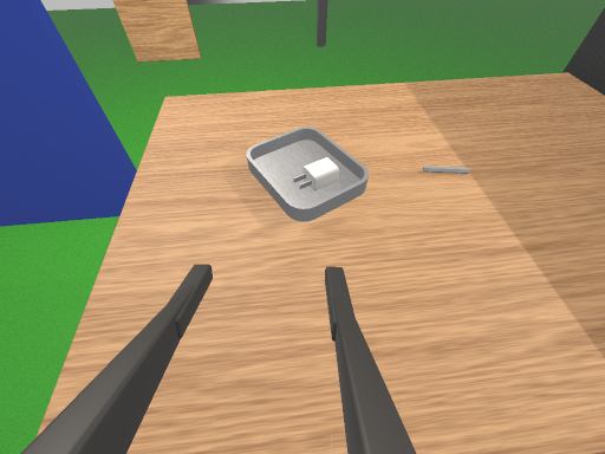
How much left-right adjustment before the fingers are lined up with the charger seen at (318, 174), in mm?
Right: 31 mm.
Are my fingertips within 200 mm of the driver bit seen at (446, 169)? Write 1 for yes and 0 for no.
0
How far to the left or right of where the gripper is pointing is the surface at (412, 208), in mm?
Right: 136 mm.
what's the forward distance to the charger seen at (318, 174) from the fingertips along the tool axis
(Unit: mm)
~211 mm.
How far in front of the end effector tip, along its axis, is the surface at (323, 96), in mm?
~420 mm.
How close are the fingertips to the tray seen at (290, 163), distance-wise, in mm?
~261 mm.
